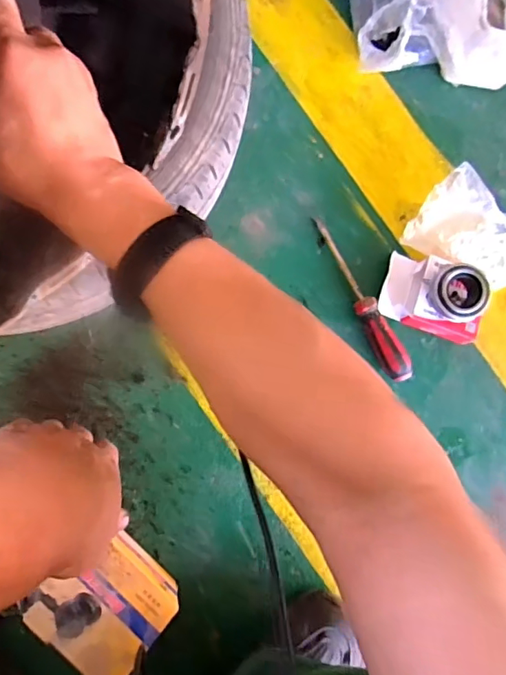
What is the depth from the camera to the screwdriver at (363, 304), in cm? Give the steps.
Edge pixels: (312, 219), (408, 379)
Actual span parallel to the image plane ≈ 22.9 cm
Span in pixels = sqrt((408 - 312)^2 + (379 - 219)^2) = 187 px
Focal length ≈ 510 px
Depth = focal length * actual span / span in pixels = 510 * 22.9 / 187 = 62.5 cm
